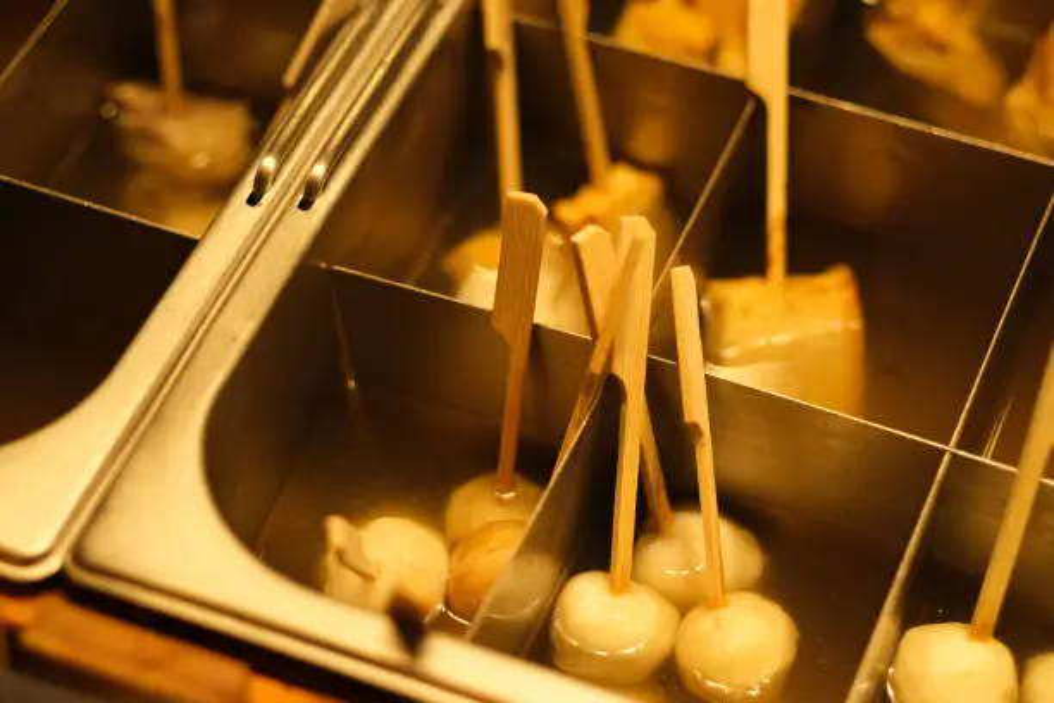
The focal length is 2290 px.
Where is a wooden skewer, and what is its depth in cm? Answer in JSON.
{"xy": [631, 400], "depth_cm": 62.4}
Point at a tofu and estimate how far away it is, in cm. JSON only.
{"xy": [791, 336], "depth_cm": 72.6}
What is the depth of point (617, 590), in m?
0.658
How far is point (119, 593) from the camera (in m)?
0.605
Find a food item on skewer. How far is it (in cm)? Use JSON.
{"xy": [612, 600], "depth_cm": 65.8}
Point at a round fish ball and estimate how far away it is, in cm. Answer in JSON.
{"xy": [610, 631], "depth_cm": 65.4}
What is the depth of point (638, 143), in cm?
80.0
